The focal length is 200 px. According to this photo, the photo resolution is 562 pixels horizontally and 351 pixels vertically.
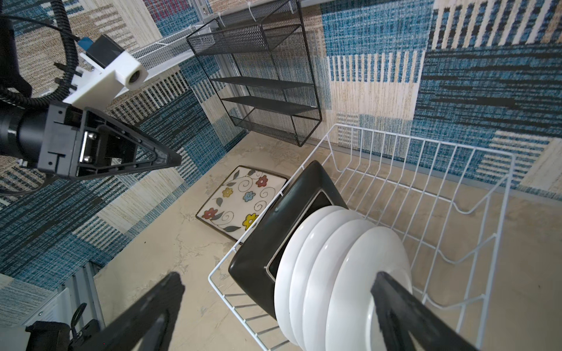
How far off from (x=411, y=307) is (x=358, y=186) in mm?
472

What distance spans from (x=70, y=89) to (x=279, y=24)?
1.414ft

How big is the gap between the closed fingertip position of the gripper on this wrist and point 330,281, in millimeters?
159

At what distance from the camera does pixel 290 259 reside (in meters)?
0.256

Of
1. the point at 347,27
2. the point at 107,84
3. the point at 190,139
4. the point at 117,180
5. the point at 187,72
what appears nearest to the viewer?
the point at 107,84

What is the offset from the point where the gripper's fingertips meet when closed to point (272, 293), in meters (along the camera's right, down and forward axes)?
(-0.006, 0.097, 0.164)

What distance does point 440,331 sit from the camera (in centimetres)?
6.1

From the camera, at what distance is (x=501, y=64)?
12.84 inches

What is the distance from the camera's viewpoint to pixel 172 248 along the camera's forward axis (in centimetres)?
56.1

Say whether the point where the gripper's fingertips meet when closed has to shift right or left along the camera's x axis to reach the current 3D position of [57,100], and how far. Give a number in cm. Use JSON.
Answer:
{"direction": "left", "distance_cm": 20.7}

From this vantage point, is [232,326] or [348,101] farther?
[348,101]

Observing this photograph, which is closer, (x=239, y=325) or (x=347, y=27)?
(x=239, y=325)

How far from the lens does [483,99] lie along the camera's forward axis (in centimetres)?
36.8

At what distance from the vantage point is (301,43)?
20.67 inches

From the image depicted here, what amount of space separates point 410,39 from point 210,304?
64.9 cm

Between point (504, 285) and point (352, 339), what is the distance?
0.962 feet

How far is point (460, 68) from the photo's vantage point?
0.361m

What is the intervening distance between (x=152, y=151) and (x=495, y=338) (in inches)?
20.05

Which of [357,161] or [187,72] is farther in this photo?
[187,72]

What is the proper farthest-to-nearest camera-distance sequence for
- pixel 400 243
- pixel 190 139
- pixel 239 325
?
1. pixel 190 139
2. pixel 239 325
3. pixel 400 243

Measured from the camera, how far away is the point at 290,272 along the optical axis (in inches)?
9.83

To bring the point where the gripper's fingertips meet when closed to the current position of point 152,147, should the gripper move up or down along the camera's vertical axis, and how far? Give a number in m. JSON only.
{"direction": "up", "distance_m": 0.076}

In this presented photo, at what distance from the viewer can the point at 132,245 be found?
2.017ft

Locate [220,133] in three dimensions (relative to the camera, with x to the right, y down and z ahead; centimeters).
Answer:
(-24.7, -15.7, 84.5)

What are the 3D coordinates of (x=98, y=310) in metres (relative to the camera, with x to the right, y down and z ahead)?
(-0.454, 0.325, 0.497)

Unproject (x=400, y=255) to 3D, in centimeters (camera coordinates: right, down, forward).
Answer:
(16.7, 10.6, 27.0)

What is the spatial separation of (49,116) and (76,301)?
62.0 centimetres
